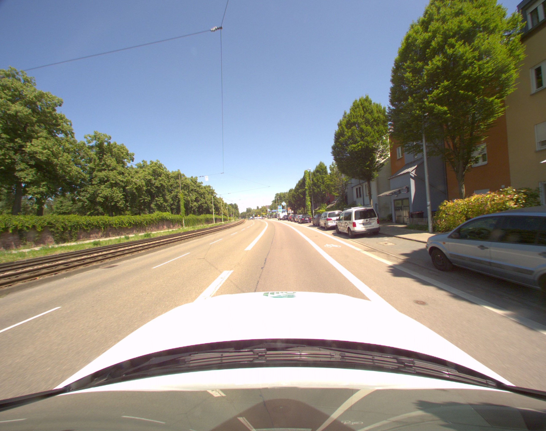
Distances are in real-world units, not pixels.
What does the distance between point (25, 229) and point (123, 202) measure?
13.8 meters

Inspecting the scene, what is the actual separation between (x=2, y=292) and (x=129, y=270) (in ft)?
9.14

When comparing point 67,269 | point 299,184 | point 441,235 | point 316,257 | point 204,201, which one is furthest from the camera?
point 204,201

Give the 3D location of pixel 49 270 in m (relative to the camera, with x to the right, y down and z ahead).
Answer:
(-9.85, 2.40, 8.84)

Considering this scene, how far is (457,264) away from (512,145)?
35.6 feet

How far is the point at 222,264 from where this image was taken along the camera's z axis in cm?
689

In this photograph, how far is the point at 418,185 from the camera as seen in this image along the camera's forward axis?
15116mm

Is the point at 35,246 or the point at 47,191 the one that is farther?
the point at 47,191

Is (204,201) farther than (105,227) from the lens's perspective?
Yes

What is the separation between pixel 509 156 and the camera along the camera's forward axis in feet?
35.6

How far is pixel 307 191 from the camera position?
48.8 meters

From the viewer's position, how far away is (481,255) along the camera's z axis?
13.7 ft

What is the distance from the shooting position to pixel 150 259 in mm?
9663

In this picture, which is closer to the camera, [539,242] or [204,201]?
[539,242]

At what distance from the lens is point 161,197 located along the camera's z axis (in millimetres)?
44544

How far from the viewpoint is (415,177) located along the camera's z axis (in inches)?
597

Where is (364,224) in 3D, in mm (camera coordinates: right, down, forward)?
(5242, 605, 12221)

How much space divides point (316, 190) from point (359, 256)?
31.7 m

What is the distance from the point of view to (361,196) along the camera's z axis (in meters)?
29.1

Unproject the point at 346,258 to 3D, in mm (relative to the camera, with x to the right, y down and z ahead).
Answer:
(2487, 1555, 7308)

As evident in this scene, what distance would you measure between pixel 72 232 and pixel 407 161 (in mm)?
33576

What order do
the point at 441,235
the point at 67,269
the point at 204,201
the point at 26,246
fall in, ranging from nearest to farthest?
the point at 441,235 → the point at 67,269 → the point at 26,246 → the point at 204,201

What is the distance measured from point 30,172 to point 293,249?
27.9 m
